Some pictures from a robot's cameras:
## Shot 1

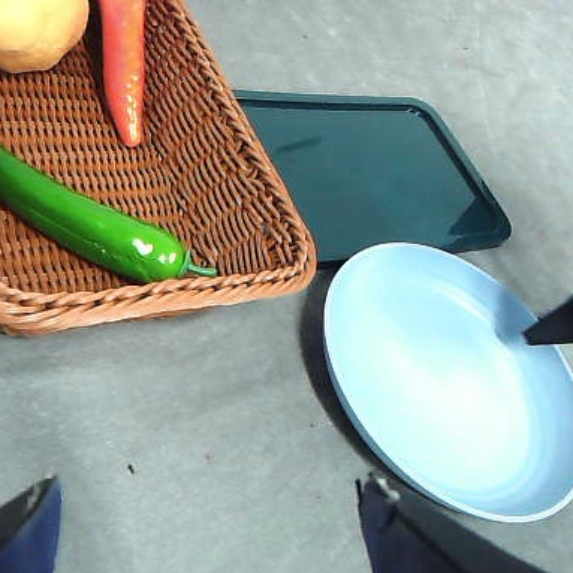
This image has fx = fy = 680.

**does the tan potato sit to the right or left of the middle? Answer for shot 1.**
left

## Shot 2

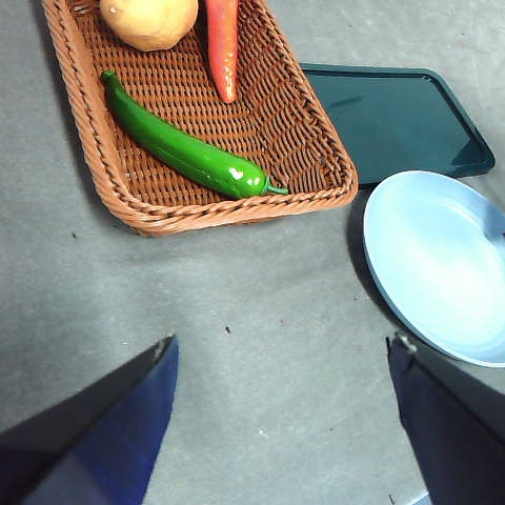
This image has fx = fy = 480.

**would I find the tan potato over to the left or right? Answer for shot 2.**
left

